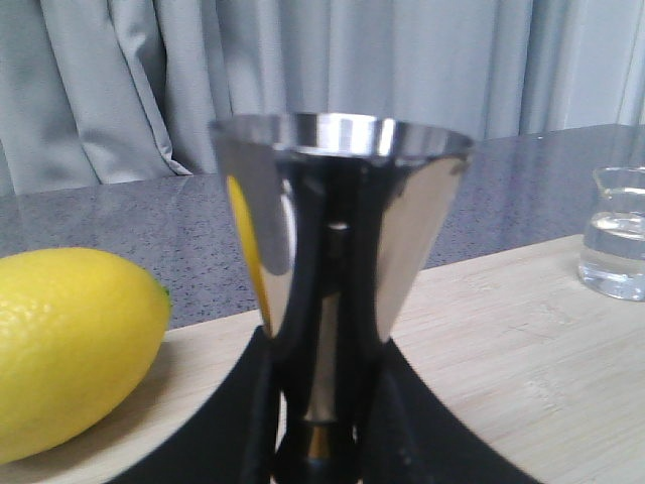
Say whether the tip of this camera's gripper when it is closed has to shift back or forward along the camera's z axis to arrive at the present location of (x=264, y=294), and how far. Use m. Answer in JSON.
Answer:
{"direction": "back", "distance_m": 0.035}

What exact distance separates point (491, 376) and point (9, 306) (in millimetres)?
177

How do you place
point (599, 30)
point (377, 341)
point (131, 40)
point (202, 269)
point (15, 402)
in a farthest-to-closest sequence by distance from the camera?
point (599, 30) → point (131, 40) → point (202, 269) → point (15, 402) → point (377, 341)

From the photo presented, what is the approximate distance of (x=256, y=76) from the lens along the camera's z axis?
547 mm

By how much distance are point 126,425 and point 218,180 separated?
1.196 feet

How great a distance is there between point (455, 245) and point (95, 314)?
0.273 meters

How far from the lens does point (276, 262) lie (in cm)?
7.4

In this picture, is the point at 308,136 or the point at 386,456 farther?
the point at 308,136

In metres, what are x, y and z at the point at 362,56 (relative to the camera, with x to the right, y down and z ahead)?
(0.046, -0.192, 0.583)

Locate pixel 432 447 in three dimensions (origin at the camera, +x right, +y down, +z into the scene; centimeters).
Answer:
(1.5, 3.0, 6.7)

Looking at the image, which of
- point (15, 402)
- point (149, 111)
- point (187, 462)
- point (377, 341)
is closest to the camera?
point (187, 462)

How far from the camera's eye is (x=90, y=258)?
0.577ft

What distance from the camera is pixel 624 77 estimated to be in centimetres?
76.5

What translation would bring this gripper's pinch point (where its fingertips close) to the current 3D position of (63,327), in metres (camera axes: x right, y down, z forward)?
(-0.078, -0.001, 0.036)

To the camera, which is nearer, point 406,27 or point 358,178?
point 358,178

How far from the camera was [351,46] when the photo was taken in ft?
1.861

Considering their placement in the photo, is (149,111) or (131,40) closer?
(131,40)

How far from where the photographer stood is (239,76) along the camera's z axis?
0.550m

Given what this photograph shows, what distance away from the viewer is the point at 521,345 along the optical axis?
226 millimetres

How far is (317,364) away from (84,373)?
0.348 ft

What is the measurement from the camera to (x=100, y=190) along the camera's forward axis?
498mm

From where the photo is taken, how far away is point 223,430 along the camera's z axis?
69 mm

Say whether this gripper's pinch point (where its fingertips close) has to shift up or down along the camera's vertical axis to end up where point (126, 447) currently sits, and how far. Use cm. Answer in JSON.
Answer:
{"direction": "down", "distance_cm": 4.5}

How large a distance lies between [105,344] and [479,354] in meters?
0.152

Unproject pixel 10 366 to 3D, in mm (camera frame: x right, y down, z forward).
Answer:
(-89, 41, 143)

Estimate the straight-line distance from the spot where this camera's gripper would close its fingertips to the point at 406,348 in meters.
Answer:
0.117

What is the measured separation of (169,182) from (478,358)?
0.394 meters
